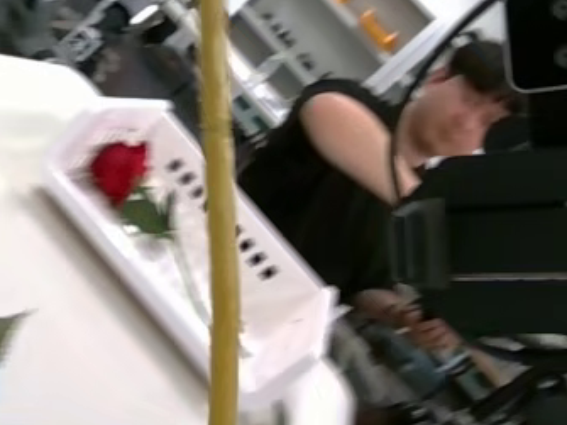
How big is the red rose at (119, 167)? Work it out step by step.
Physical size ≈ 7.8 cm
Edges: (99, 188), (144, 144)
Size in pixels = √((144 − 99)² + (188 − 144)²) = 63 px
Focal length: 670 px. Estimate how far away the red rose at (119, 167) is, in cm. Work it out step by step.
Distance = focal length × physical size / size in pixels = 670 × 7.8 / 63 = 83.0 cm
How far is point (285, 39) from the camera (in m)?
6.002
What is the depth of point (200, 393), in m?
0.694
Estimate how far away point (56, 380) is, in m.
0.534
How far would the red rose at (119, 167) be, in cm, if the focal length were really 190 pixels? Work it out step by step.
Distance = focal length × physical size / size in pixels = 190 × 7.8 / 63 = 23.5 cm
